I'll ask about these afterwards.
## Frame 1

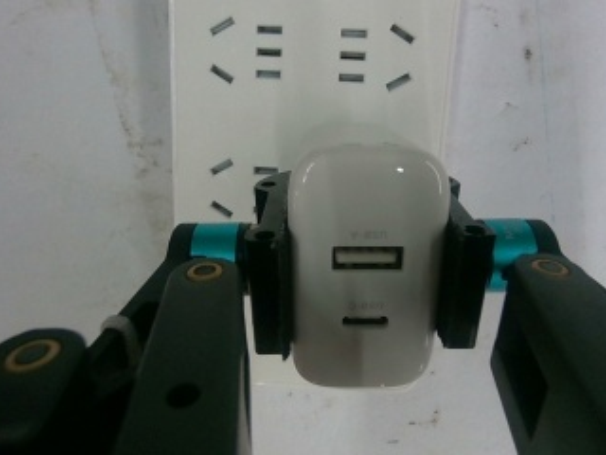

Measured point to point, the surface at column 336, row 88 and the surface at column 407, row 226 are 6 cm apart.
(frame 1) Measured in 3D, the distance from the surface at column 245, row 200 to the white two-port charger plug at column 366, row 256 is 5 cm.
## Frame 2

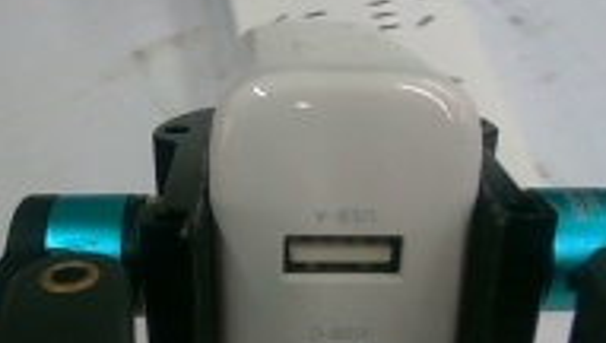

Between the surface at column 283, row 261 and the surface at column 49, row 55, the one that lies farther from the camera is the surface at column 49, row 55.
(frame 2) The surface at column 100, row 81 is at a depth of 29 cm.
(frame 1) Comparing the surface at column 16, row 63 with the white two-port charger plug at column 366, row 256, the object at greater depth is the surface at column 16, row 63.
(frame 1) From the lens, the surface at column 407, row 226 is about 9 cm away.
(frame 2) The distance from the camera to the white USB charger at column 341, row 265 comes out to 9 cm.
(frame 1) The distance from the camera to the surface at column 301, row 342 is 10 cm.
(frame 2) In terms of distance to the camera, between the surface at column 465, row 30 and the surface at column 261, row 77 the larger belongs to the surface at column 465, row 30.
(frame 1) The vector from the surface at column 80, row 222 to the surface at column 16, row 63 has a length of 6 cm.
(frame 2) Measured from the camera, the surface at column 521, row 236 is 9 cm away.
